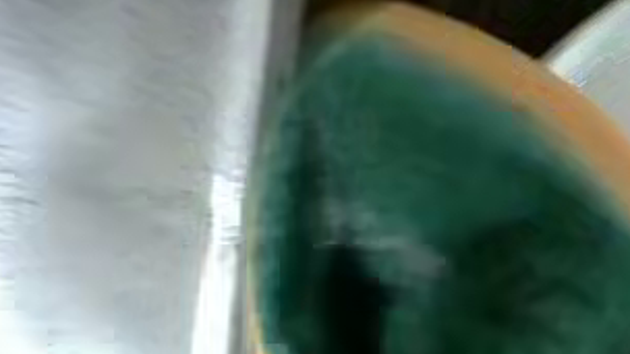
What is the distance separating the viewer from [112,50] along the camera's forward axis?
13.6 cm

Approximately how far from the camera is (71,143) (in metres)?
0.141

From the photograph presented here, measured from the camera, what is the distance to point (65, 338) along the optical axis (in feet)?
0.506

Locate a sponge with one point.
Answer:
(483,261)

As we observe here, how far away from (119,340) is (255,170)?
2.01 inches

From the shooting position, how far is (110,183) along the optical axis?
0.470ft

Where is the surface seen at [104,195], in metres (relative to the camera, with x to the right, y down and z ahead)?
(-0.043, 0.004, 0.144)

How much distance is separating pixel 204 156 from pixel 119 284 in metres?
0.035

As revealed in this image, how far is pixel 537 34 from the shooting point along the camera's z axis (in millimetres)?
133

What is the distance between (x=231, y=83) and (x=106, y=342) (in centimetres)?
6.6

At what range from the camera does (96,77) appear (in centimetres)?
13.7

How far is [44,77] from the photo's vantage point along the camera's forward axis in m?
0.137

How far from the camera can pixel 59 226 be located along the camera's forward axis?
0.146 metres

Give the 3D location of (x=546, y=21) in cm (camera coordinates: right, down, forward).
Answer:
(4.6, -3.1, 13.2)

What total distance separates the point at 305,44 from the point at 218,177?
0.033 meters
